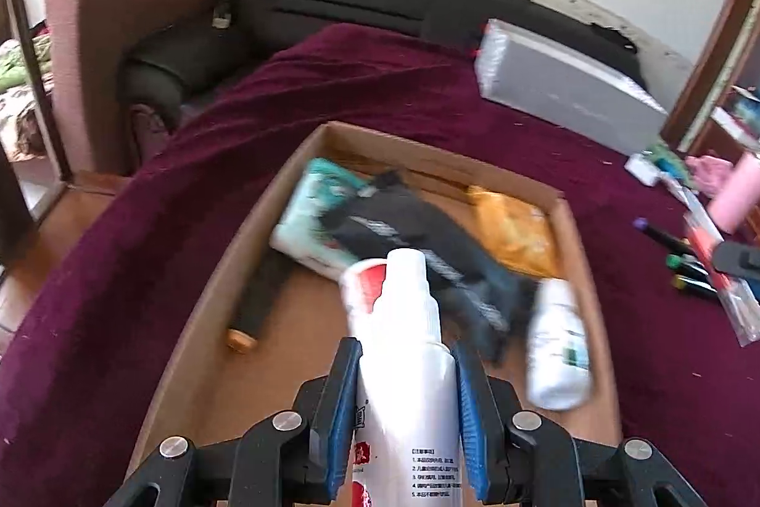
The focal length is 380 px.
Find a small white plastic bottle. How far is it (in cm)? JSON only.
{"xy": [406, 498], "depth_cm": 7.9}
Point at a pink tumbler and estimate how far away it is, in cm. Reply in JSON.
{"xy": [725, 211], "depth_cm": 46.3}
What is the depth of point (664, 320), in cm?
27.9
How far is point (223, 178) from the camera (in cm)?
24.5
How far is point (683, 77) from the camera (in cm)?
141.2
